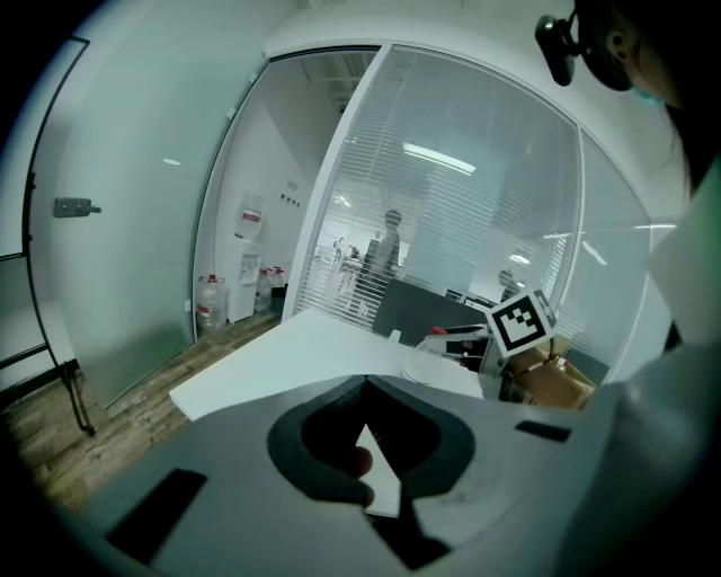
Query: distance camera pixel (319, 268)
No need to be exact.
Result: 30 in
Query: Pixel (300, 200) or pixel (367, 264): which one is nearer the camera?
Result: pixel (367, 264)
Query: Let me check the distance from pixel (265, 184) to pixel (288, 364). No need to be exact.
Result: 79 in
Query: is pixel (265, 184) more distant from the lens than pixel (516, 339)
Result: yes
